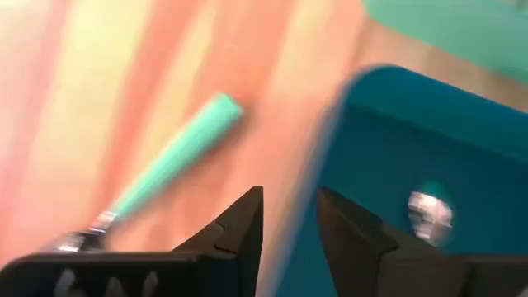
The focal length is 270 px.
How far does the hand have to reach forward to get level with the teal-handled spoon at (178,157), in centimeters?
6.8 cm

Relative to the gripper, how far over to the left or right is the teal-handled spoon at (178,157), in centimeters?
left: 6.9 cm

